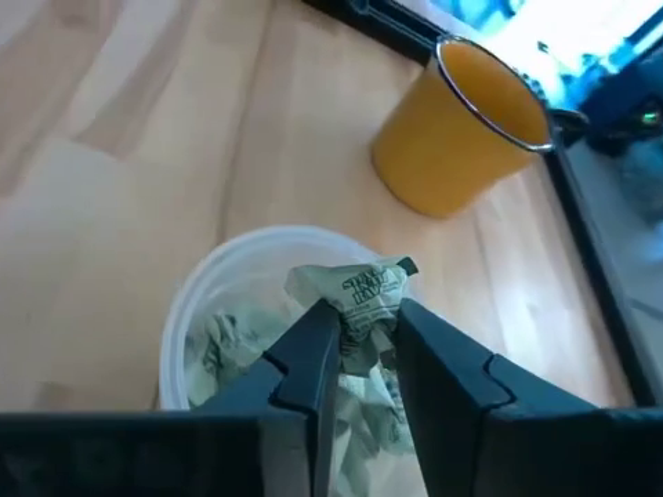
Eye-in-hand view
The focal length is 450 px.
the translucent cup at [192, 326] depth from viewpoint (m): 0.143
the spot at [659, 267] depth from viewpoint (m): 2.626
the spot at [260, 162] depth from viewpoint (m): 0.302
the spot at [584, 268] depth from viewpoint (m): 0.435
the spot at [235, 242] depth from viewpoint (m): 0.155
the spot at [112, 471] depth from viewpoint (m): 0.037
